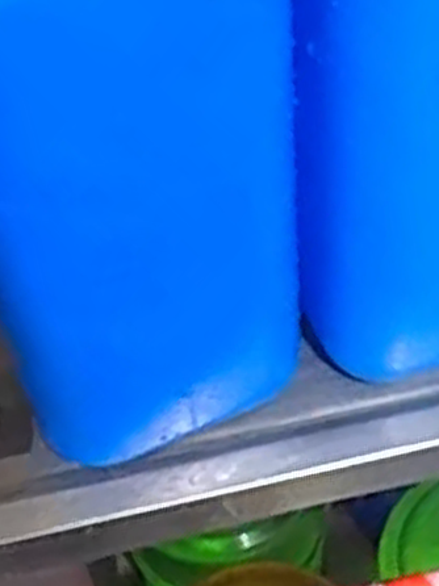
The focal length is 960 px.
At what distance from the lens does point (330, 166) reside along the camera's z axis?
502 millimetres

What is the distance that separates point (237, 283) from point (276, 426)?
11.3 centimetres

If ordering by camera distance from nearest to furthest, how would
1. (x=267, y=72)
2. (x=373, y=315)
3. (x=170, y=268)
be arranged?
(x=267, y=72) < (x=170, y=268) < (x=373, y=315)

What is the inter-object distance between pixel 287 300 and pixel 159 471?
0.441ft

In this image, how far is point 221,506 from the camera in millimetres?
610

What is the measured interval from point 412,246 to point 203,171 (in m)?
0.14

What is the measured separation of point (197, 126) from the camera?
46.0cm

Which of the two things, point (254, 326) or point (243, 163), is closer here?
point (243, 163)

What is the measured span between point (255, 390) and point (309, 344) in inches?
1.76

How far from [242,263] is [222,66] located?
0.14m

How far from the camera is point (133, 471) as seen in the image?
61.2 cm

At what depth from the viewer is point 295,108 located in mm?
472

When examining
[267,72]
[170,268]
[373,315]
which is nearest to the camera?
[267,72]

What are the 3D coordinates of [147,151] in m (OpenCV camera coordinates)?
(-0.035, -0.069, 0.466)

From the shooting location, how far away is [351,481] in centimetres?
61.9

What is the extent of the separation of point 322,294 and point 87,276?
0.15m

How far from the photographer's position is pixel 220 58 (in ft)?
1.40

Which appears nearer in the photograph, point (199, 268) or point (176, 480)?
point (199, 268)

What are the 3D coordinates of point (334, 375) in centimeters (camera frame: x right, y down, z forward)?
(7.5, 5.2, 63.1)

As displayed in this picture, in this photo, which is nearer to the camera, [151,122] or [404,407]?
[151,122]

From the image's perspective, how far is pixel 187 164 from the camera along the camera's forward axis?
48.1 centimetres

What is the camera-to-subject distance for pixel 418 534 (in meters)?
1.12

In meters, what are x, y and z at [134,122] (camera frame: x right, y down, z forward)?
(-0.040, -0.080, 0.446)
